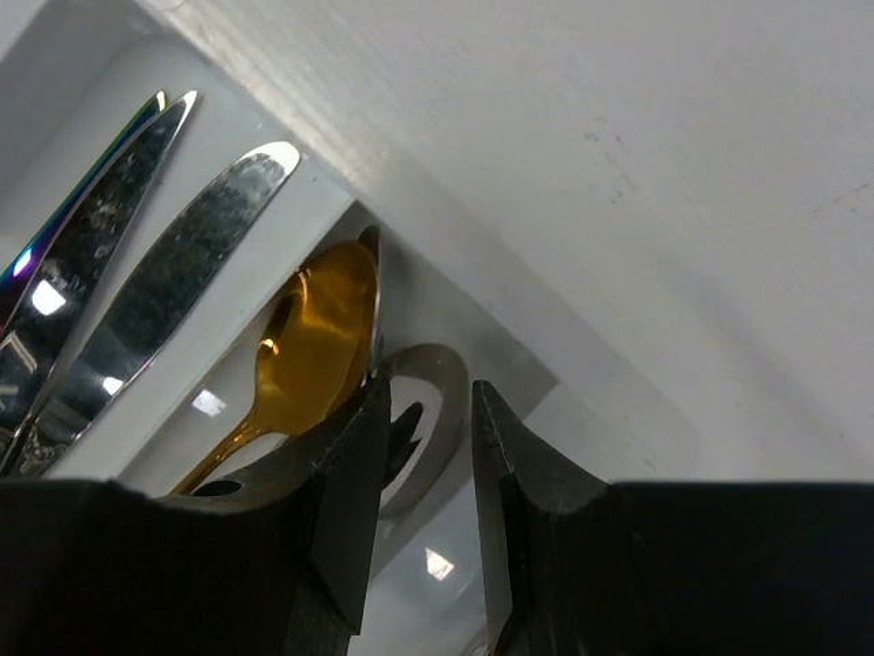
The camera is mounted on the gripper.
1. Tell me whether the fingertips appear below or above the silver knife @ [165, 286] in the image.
The fingertips appear below the silver knife @ [165, 286] in the image.
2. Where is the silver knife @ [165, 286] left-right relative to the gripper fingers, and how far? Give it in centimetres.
Looks like 8.3 cm left.
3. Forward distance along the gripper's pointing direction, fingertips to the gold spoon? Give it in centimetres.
The gold spoon is 1.9 cm ahead.
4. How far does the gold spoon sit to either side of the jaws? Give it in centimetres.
My estimate is 3.6 cm left.
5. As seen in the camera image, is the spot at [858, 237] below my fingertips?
No.
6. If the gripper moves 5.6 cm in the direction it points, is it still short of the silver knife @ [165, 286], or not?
No.
